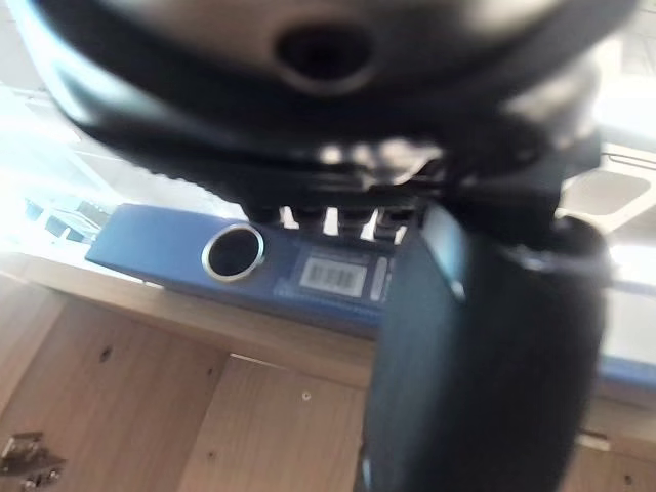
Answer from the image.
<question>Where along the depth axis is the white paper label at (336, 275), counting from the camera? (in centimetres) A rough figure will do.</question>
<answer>around 10 cm</answer>
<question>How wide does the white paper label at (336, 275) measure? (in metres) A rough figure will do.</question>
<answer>around 0.01 m</answer>
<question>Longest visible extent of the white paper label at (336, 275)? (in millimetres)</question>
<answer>around 21 mm</answer>
